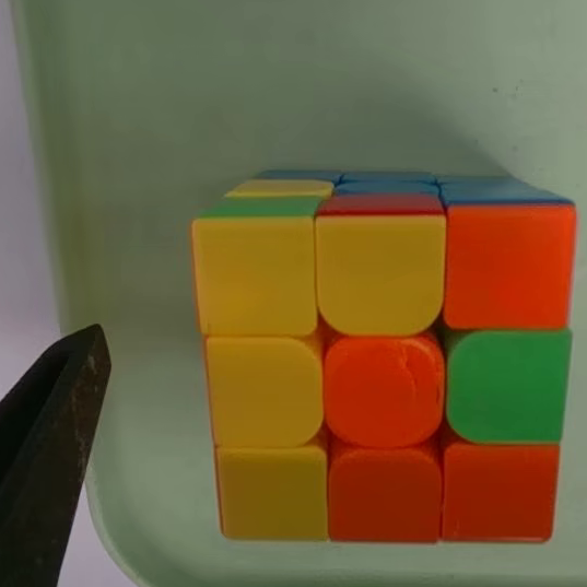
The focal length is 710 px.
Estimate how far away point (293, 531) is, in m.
0.119
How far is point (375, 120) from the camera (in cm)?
14.9
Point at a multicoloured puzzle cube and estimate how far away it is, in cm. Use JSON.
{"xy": [386, 368], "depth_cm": 10.8}
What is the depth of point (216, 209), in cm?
10.9
